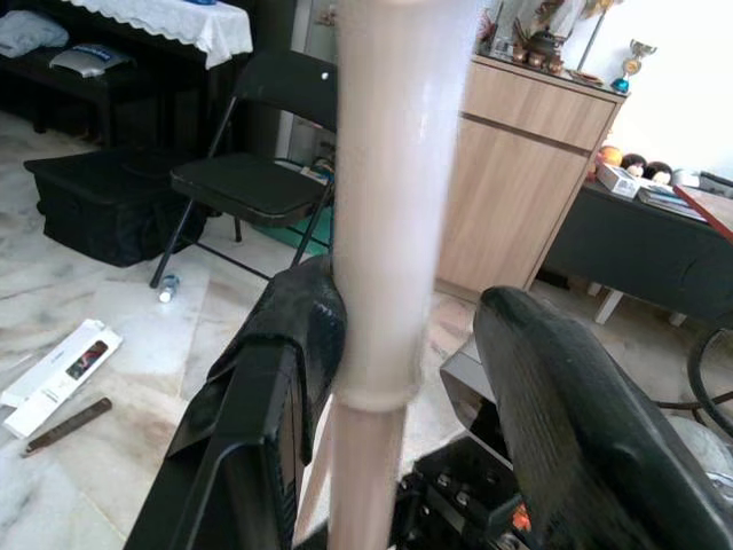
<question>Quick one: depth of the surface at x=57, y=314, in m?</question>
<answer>1.229 m</answer>
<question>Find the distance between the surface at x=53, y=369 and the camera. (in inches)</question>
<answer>41.2 in</answer>
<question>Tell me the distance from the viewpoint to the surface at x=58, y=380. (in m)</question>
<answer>1.033 m</answer>
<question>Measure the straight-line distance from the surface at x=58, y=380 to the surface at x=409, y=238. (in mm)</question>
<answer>1208 mm</answer>
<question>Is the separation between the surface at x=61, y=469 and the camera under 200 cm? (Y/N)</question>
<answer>Y</answer>
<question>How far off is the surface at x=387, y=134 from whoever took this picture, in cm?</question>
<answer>8.1 cm</answer>
